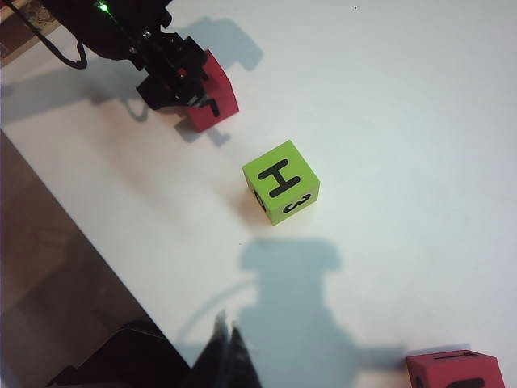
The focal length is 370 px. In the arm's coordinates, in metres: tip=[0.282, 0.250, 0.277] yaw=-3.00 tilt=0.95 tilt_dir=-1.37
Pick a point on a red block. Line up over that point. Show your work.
Red block: at (460, 368)
Where the gripper would land: (276, 345)
Offset right in the picture ≈ 0.133 m
Offset up in the picture ≈ -0.012 m
Picture right, in the arm's axes = (cos(yaw), sin(yaw)) = (cos(-3.00), sin(-3.00)) = (-0.990, -0.141)
Picture up, in the arm's axes = (-sin(yaw), cos(yaw)) = (0.141, -0.990)
Move = offset right × picture right + offset up × picture up = 0.133 × (-0.990, -0.141) + (-0.012) × (0.141, -0.990) = (-0.133, -0.007) m
Target = tip + move = (0.282, 0.250) + (-0.133, -0.007) = (0.149, 0.243) m
Distance to move = √((-0.133)² + (-0.007)²) = 0.133 m
Lined up already (within 0.02 m)? 0.133 ≥ 0.02, so no
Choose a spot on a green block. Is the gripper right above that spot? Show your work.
Green block: at (280, 178)
Where the gripper would land: (276, 345)
Offset right in the picture ≈ 0.005 m
Offset up in the picture ≈ 0.135 m
Picture right, in the arm's axes = (cos(yaw), sin(yaw)) = (cos(-3.00), sin(-3.00)) = (-0.990, -0.141)
Picture up, in the arm's axes = (-sin(yaw), cos(yaw)) = (0.141, -0.990)
Move = offset right × picture right + offset up × picture up = 0.005 × (-0.990, -0.141) + 0.135 × (0.141, -0.990) = (0.014, -0.134) m
Target = tip + move = (0.282, 0.250) + (0.014, -0.134) = (0.296, 0.116) m
Distance to move = √(0.014² + (-0.134)²) = 0.135 m
Lined up (within 0.02 m)? 0.135 ≥ 0.02, so no
